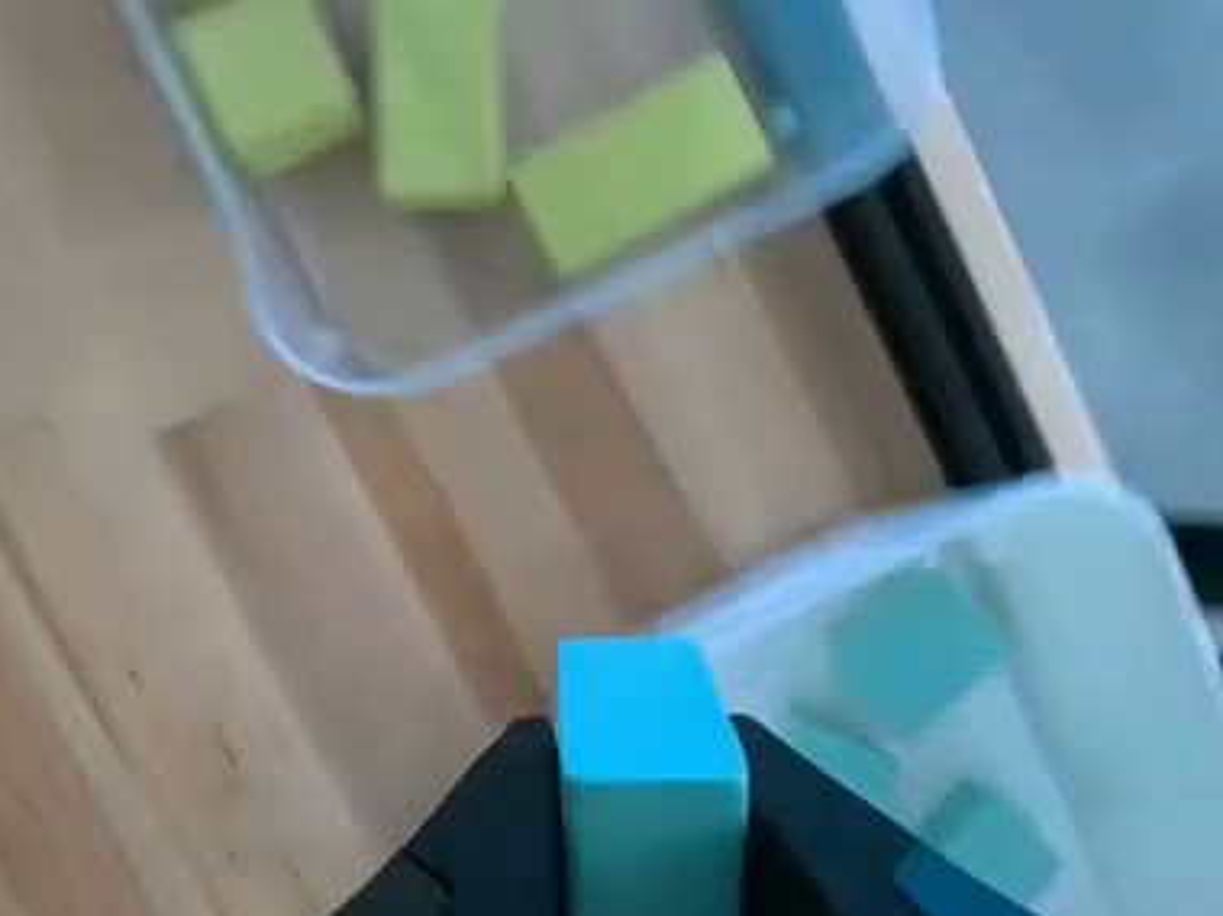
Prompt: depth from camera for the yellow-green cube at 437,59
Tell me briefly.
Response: Somewhere near 249 millimetres.

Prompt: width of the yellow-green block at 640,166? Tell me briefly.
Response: It's about 31 millimetres across.

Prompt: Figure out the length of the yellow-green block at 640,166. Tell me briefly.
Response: 61 millimetres.

